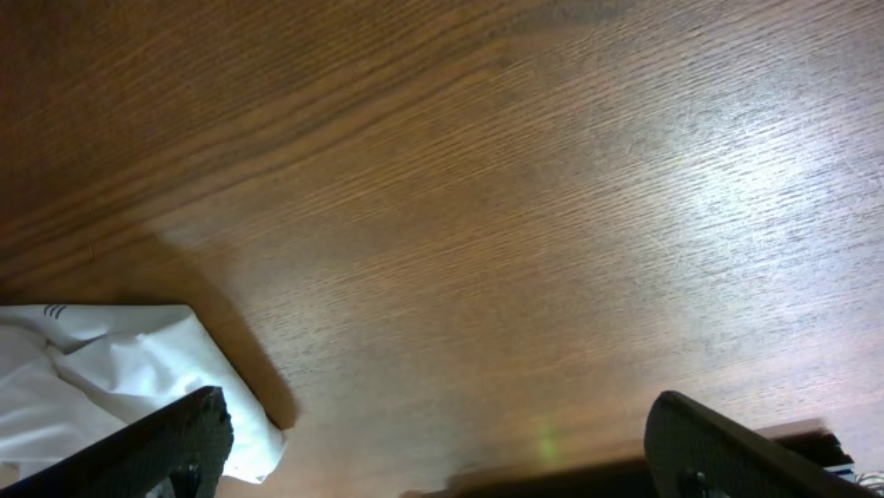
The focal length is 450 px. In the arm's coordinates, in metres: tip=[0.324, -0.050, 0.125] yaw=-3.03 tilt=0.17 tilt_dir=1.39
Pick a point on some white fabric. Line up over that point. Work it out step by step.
White fabric: pixel (136, 354)
Spot straight below the gripper: (454, 161)
Error right in the picture ~ -0.182 m
Error up in the picture ~ -0.114 m
Picture right, in the arm's axes = (cos(yaw), sin(yaw)) = (cos(-3.03), sin(-3.03)) = (-0.994, -0.111)
Picture up, in the arm's axes = (-sin(yaw), cos(yaw)) = (0.111, -0.994)
Move = error right * picture right + error up * picture up = -0.182 * (-0.994, -0.111) + (-0.114) * (0.111, -0.994) = (0.168, 0.134) m
Goal = tip + move = (0.324, -0.050) + (0.168, 0.134) = (0.492, 0.084) m
Distance to move = sqrt(0.168**2 + 0.134**2) = 0.215 m
Lined up already (within 0.02 m)? 0.215 >= 0.02, so no
